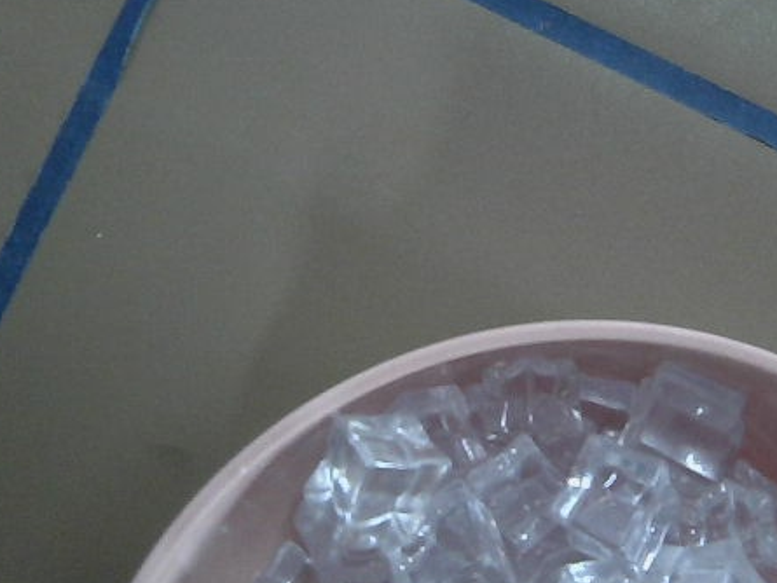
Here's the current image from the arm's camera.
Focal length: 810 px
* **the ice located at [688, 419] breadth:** 2.1 centimeters.
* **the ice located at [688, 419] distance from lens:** 19.2 centimeters.
